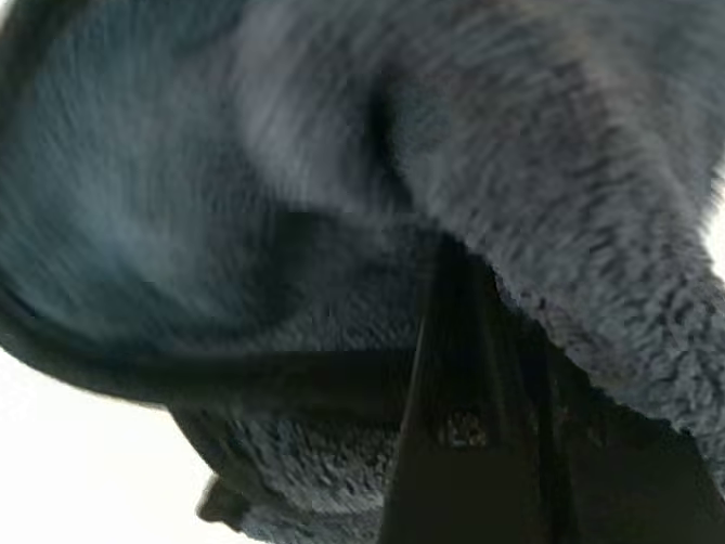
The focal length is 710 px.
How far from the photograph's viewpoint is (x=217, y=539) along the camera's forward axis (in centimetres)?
19.6

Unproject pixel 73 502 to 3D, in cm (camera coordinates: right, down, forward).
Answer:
(-7.5, 6.0, 19.4)

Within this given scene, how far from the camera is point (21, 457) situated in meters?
0.193

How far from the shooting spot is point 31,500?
19.5cm

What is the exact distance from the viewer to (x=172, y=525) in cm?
19.4

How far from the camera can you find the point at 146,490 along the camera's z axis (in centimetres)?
19.4

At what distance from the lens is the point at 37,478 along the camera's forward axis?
19.4 centimetres

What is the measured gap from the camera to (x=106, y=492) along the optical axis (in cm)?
19.4

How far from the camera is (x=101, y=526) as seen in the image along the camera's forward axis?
19.5cm

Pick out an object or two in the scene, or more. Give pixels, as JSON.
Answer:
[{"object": "dark grey towel", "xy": [429, 138]}]
